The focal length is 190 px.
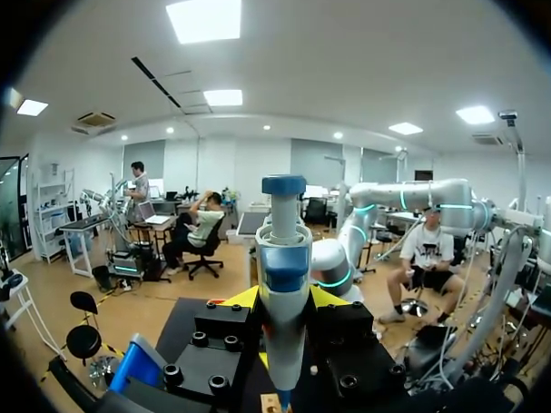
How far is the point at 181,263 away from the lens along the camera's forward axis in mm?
2478

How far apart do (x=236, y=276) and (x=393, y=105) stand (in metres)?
3.596

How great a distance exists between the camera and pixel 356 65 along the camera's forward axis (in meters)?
1.605

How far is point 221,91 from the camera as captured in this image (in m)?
2.380

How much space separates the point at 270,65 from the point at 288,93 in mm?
837

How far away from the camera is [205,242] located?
225.1 cm

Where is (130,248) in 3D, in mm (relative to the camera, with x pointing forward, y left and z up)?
(2184, 2133, -578)

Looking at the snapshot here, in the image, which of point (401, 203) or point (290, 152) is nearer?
point (401, 203)

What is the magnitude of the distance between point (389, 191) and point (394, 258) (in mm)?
3181

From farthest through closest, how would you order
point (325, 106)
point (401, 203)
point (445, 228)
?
1. point (325, 106)
2. point (401, 203)
3. point (445, 228)

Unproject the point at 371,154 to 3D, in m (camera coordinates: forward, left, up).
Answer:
(5.829, -3.253, 1.799)

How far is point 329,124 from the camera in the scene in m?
3.823

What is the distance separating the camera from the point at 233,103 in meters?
2.864

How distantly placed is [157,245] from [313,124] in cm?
382.2

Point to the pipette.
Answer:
(284,270)

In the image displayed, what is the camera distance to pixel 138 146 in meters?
4.621

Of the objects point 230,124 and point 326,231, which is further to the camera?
point 326,231

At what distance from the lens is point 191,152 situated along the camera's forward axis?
4.971 metres
